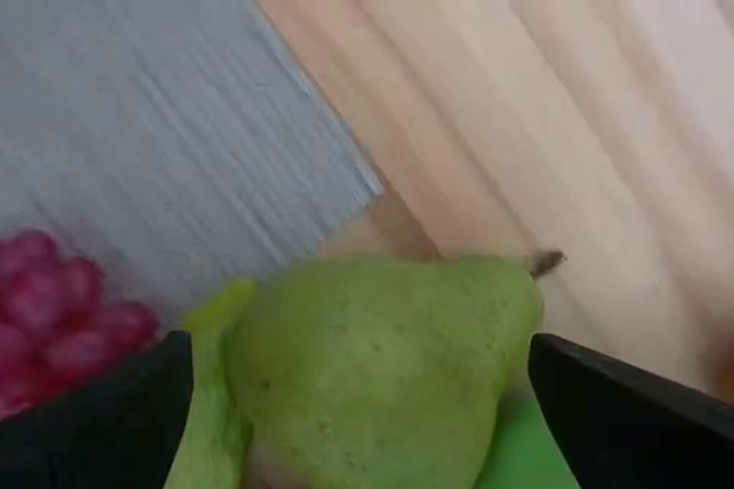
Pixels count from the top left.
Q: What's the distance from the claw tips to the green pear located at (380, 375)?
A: 1.5 centimetres
